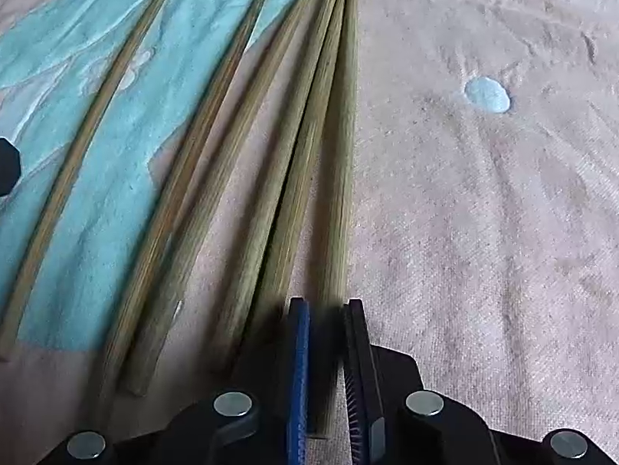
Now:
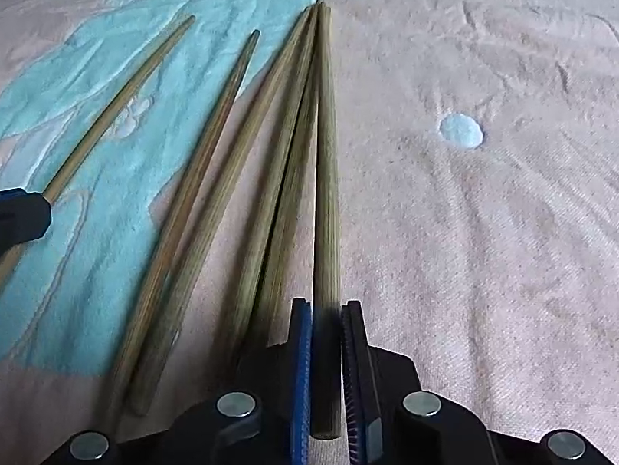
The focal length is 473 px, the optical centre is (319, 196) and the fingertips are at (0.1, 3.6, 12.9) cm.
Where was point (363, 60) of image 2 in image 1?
[381, 18]
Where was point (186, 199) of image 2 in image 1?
[190, 156]
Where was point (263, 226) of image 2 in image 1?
[276, 187]
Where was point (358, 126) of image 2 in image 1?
[377, 84]
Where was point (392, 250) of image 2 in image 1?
[419, 217]
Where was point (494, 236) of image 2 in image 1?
[526, 207]
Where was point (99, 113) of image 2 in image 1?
[96, 65]
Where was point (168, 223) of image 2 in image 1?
[169, 182]
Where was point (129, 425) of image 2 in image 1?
[124, 408]
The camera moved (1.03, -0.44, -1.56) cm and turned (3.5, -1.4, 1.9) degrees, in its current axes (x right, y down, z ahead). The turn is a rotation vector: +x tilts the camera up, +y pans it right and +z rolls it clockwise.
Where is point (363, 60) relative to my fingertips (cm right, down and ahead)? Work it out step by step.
Match in image 1: (381, 18)
Lens distortion: too large to triangulate
Depth ≈ 23.7 cm
Right of the camera ≈ 2.3 cm
Down from the camera ≈ -7.0 cm
From the fingertips = (right, down, depth) - fingertips = (2.3, -7.0, 23.7) - (0.1, 3.6, 12.9) = (2.2, -10.6, 10.8) cm
Between the fingers? no
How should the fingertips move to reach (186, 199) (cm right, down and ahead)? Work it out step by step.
Match in image 1: (190, 156)
Lens distortion: small
Without the rotation = (190, 156) rotated by (-3.5, 1.4, -1.9) degrees = (202, 189)
Shift in x = 202 - 186 = 16 px
Pixels from centre = 202 - 319 = -117 px
Depth = (focal length × move right - pixels from centre × move ahead) / shift = (473 × 1.03 - (-117) × (-1.56)) / 16 = (487.19 - 182.52) / 16 = 304.67 / 16 = 19.0 cm
Right of the camera ≈ -5.5 cm
Down from the camera ≈ 0.1 cm
From the fingertips = (right, down, depth) - fingertips = (-5.5, 0.1, 19.0) - (0.1, 3.6, 12.9) = (-5.6, -3.5, 6.1) cm
Between the fingers? no
